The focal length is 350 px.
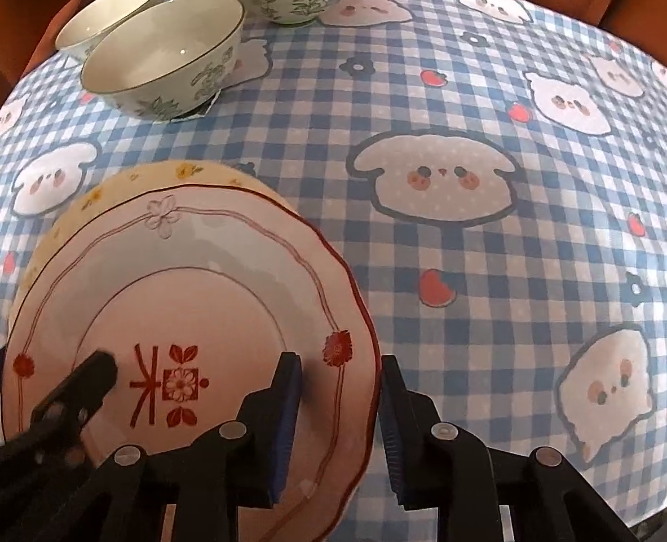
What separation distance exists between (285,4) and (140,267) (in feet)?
0.79

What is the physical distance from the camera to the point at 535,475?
0.06m

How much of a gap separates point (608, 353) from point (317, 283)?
0.21 metres

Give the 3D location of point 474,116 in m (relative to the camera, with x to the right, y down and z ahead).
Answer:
(0.109, -0.120, 0.235)

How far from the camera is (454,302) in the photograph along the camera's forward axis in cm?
18.8

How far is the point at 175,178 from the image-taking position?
0.17m

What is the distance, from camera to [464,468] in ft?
0.20

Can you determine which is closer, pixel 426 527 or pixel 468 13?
pixel 426 527

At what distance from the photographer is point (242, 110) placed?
23.5 cm

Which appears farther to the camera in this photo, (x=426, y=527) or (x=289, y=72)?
(x=289, y=72)

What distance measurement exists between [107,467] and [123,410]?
0.232 feet

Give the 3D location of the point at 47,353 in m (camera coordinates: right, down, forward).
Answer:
(-0.125, 0.035, 0.111)

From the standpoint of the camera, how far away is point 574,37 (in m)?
0.30

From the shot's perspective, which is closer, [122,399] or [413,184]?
[122,399]

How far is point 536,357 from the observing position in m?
0.18

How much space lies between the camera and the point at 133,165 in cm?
22.1

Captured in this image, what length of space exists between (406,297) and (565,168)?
17.4 cm

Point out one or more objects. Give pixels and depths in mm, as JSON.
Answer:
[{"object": "blue-and-white checked tablecloth", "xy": [480, 297], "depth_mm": 188}]
